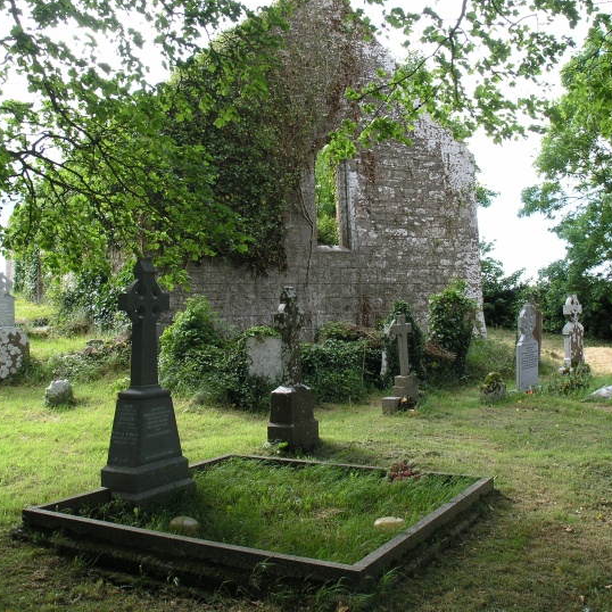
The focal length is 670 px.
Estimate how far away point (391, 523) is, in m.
4.50
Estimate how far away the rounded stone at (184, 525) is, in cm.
453.5
